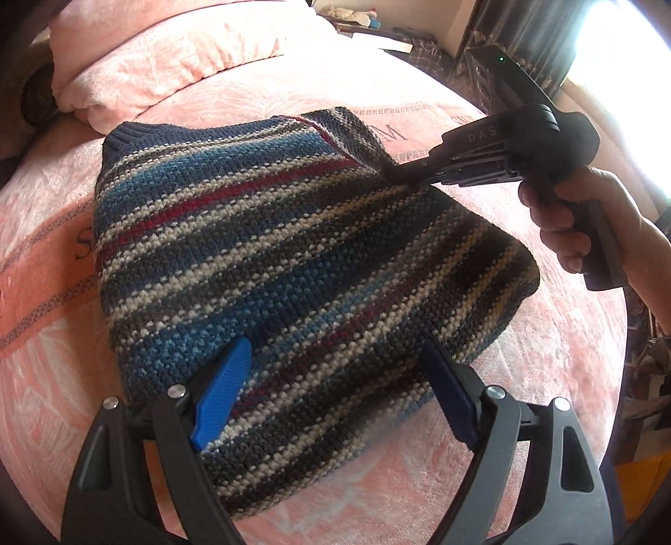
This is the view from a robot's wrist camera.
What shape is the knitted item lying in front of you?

It is roughly rectangular, with rounded lower corners.

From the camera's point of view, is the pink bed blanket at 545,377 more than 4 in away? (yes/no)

Yes

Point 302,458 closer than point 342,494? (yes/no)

Yes

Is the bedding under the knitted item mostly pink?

Yes, it is.

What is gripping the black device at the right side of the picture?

A person's hand

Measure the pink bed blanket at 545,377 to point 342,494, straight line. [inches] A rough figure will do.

About 9 in

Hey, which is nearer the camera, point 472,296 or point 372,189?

Point 472,296

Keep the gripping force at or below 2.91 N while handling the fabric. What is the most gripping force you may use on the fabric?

2.91 N

